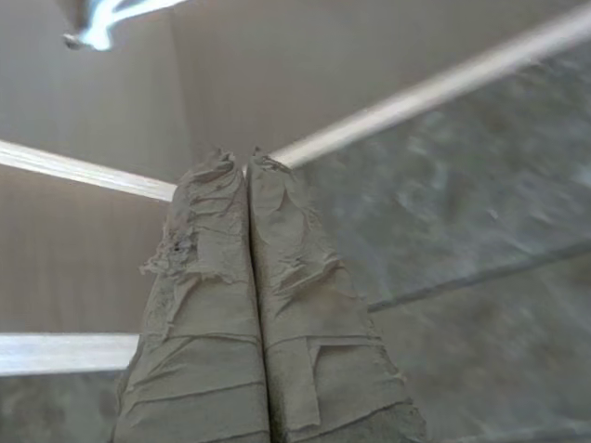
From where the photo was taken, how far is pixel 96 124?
0.972ft

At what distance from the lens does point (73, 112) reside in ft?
0.949

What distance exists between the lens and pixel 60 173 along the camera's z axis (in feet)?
0.895

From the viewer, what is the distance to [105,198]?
0.290 meters

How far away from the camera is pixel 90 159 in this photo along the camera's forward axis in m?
0.287
